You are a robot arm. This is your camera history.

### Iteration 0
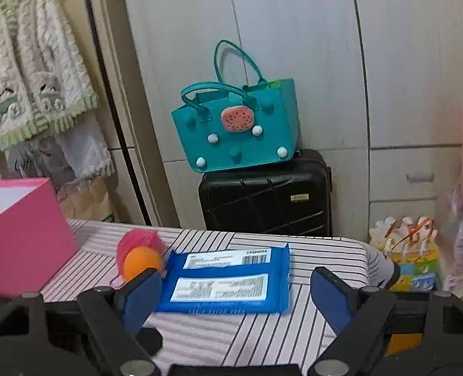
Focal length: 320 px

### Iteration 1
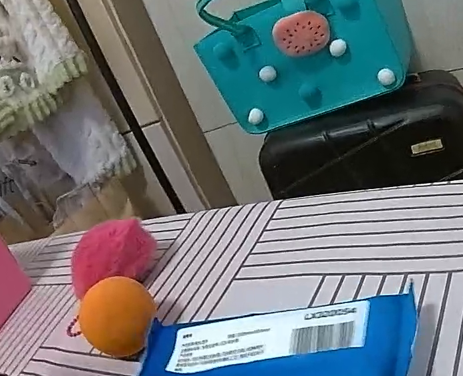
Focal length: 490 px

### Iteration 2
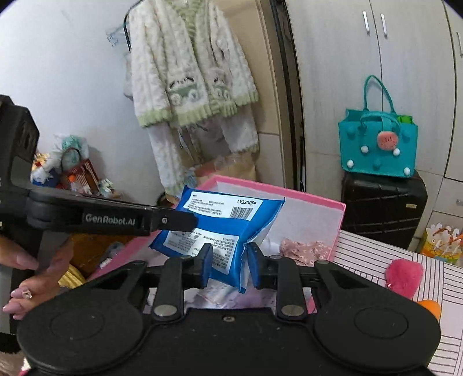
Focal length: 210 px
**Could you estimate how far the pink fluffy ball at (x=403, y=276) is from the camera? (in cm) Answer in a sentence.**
I'd say 20.4cm.

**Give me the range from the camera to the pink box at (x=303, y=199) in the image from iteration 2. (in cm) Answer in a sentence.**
That's 26.8cm.

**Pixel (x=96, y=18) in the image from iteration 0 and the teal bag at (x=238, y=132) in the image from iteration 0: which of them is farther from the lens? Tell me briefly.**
Farther: pixel (x=96, y=18) in the image from iteration 0

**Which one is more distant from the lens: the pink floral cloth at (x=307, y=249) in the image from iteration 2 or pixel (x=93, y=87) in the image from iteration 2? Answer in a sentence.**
Pixel (x=93, y=87) in the image from iteration 2 is more distant.

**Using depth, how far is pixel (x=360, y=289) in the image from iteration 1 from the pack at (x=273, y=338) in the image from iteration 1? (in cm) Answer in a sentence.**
My estimate is 5.7cm.

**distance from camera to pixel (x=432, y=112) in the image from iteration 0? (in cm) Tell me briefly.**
Approximately 85.7cm.

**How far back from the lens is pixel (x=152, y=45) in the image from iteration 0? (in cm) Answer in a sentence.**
The camera is 98.9cm from pixel (x=152, y=45) in the image from iteration 0.

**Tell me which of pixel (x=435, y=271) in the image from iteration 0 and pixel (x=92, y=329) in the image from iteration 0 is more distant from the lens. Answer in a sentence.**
That would be pixel (x=435, y=271) in the image from iteration 0.

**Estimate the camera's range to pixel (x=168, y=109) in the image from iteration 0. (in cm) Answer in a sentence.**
It's 107.8cm away.

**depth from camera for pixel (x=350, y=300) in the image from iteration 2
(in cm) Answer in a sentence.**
It's roughly 5.4cm from the lens.

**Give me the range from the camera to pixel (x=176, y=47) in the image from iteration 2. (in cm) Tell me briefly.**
About 68.7cm from the camera.

